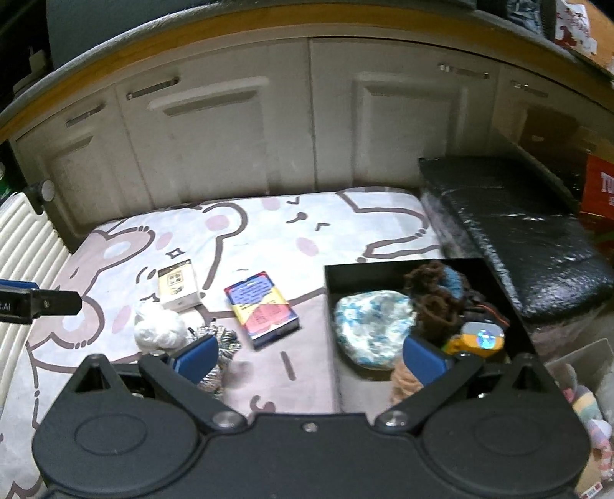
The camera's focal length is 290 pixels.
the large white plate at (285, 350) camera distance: Not in the image
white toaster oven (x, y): Can't see any white toaster oven
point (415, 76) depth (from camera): 37.8 cm
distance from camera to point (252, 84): 38.6 cm
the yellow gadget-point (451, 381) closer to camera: Point (451, 381)
